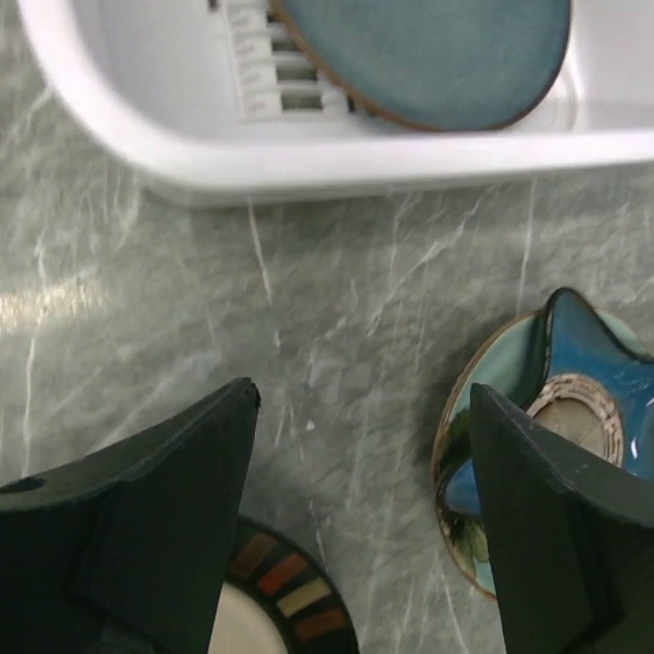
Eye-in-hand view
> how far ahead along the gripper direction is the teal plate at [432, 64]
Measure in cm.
I'd say 23.9 cm.
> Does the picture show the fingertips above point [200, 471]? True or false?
True.
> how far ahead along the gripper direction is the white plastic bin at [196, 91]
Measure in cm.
I'd say 18.3 cm.
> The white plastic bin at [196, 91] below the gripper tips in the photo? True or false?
False.
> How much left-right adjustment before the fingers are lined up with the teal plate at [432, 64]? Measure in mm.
Just about 31 mm to the right.
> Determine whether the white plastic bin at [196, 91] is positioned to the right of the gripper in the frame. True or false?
False.
